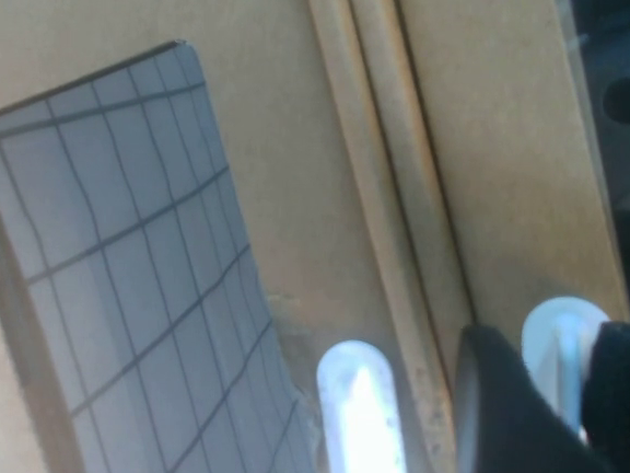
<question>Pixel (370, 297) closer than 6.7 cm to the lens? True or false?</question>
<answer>false</answer>
